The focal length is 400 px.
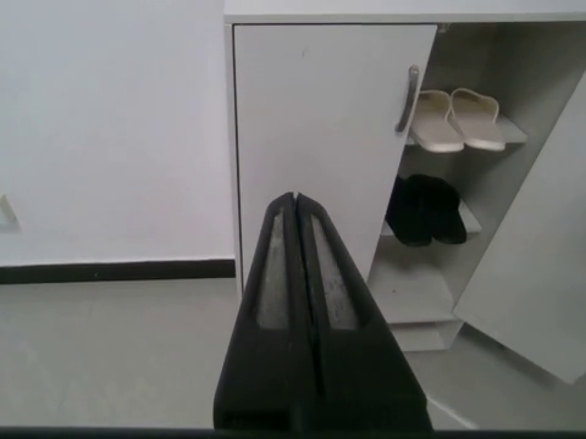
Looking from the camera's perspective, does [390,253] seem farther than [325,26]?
Yes

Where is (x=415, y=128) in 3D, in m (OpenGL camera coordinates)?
(0.205, 0.153, -0.695)

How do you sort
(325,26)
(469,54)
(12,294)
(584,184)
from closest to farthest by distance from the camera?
(325,26) → (584,184) → (469,54) → (12,294)

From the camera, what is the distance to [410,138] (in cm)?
69.8

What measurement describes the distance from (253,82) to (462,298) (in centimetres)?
69.1

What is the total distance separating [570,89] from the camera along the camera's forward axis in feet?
2.04

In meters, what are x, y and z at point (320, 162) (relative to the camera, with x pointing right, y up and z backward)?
(0.040, 0.085, -0.605)

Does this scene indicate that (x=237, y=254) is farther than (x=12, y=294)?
No

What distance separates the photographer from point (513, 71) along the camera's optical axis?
76.6 centimetres

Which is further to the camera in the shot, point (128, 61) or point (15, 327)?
point (15, 327)

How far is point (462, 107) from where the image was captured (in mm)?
737

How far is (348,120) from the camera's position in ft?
1.85

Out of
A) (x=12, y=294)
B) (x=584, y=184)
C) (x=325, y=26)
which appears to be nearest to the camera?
(x=325, y=26)

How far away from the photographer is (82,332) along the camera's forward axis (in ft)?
3.30

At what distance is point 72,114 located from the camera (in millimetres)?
796

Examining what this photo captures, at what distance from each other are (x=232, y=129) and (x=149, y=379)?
70.1cm

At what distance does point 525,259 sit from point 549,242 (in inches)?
2.27

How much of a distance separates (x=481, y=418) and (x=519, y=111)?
2.263ft

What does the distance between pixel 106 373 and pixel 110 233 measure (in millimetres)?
352

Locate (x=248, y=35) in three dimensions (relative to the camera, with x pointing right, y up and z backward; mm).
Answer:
(-52, 214, -464)

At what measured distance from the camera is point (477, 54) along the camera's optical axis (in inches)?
33.29

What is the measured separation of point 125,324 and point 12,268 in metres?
0.36

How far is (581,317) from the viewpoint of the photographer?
2.537 feet
